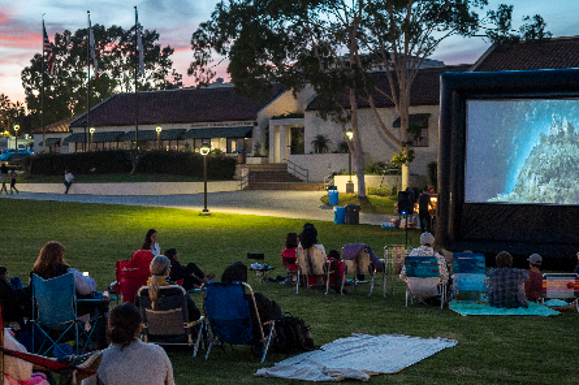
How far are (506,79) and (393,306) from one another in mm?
6902

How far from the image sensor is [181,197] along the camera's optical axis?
34.9 metres

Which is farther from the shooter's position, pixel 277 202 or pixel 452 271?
pixel 277 202

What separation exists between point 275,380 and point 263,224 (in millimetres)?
17335

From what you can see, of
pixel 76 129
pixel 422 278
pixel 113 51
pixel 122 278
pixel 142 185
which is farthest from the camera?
pixel 113 51

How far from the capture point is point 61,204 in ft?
98.2

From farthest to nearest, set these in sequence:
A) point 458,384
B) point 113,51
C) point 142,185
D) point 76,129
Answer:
point 113,51 → point 76,129 → point 142,185 → point 458,384

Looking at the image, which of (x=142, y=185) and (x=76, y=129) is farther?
(x=76, y=129)

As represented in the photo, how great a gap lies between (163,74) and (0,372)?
2964 inches

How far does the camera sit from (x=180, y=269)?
36.4 ft

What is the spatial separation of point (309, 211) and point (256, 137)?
787 inches

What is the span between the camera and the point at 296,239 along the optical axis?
505 inches

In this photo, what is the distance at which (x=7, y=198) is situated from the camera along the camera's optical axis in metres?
32.2

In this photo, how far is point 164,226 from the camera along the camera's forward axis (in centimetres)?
2314

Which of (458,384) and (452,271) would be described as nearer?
(458,384)

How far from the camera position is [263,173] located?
40998 mm

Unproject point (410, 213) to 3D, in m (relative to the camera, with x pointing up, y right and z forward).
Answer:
(-0.61, 3.53, 22.40)

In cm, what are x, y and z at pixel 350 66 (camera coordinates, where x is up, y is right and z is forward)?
(463, 225, 2771)

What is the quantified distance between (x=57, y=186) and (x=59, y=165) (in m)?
6.08

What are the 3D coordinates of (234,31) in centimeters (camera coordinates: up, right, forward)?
(626, -213, 2897)

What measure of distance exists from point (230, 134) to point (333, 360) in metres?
41.3

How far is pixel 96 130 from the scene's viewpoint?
5540cm

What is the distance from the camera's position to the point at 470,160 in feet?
54.6
